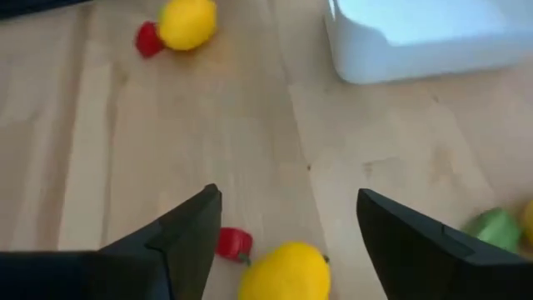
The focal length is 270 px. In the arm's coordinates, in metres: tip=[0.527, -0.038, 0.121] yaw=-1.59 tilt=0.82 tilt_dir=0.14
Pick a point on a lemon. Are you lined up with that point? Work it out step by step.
Lemon: pixel (286, 271)
Going straight down, the gripper lands at: (307, 238)
Error right in the image ≈ -0.013 m
Error up in the image ≈ -0.025 m
Image right, in the arm's axes = (cos(yaw), sin(yaw)) = (cos(-1.59), sin(-1.59)) = (-0.019, -1.000)
Image up, in the arm's axes = (-sin(yaw), cos(yaw)) = (1.000, -0.019)
Move = error right × image right + error up × image up = -0.013 × (-0.019, -1.000) + (-0.025) × (1.000, -0.019) = (-0.025, 0.013) m
Target = tip + move = (0.527, -0.038) + (-0.025, 0.013) = (0.502, -0.025) m
Distance to move = √((-0.025)² + 0.013²) = 0.028 m
Lined up (within 0.02 m)? 0.028 ≥ 0.02, so no
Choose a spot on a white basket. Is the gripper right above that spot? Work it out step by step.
White basket: pixel (400, 62)
Going straight down, the gripper lands at: (307, 238)
Error right in the image ≈ 0.089 m
Error up in the image ≈ 0.140 m
Image right, in the arm's axes = (cos(yaw), sin(yaw)) = (cos(-1.59), sin(-1.59)) = (-0.019, -1.000)
Image up, in the arm's axes = (-sin(yaw), cos(yaw)) = (1.000, -0.019)
Move = error right × image right + error up × image up = 0.089 × (-0.019, -1.000) + 0.140 × (1.000, -0.019) = (0.138, -0.092) m
Target = tip + move = (0.527, -0.038) + (0.138, -0.092) = (0.665, -0.130) m
Distance to move = √(0.138² + (-0.092)²) = 0.166 m
Lined up (within 0.02 m)? 0.166 ≥ 0.02, so no
